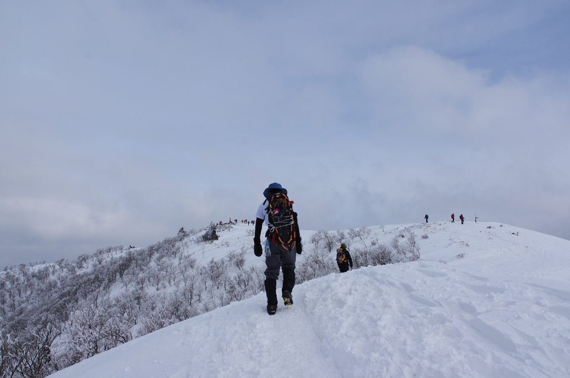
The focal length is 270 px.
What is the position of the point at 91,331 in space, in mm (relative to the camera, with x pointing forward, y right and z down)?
(21562, -15338, 11322)

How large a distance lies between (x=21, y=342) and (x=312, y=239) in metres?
36.7

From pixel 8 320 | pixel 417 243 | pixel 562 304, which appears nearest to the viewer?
pixel 562 304

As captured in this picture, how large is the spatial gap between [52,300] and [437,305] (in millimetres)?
71566

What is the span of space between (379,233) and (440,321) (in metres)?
41.8

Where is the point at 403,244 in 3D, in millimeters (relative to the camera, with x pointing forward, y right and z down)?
(30312, 13248, 6174)

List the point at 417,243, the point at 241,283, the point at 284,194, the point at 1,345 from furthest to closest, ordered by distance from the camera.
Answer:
1. the point at 241,283
2. the point at 417,243
3. the point at 1,345
4. the point at 284,194

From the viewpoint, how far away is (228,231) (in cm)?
7556

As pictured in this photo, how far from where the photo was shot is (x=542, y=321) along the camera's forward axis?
288 centimetres

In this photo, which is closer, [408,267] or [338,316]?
[338,316]

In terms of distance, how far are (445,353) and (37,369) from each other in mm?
27697

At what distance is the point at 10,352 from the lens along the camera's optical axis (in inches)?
862

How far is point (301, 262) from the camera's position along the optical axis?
117 feet

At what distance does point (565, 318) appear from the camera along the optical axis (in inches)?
113

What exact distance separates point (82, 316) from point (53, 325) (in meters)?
15.6

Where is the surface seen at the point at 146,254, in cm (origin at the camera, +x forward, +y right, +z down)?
(6925, -3537, 1680)

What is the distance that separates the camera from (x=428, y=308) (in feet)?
12.1

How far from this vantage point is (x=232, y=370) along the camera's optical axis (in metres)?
2.99

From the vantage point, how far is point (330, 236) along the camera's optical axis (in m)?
43.9

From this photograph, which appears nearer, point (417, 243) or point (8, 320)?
point (417, 243)

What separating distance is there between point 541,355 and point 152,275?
59.5 m

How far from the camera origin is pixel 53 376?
422cm

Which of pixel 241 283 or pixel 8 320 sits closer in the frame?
pixel 241 283
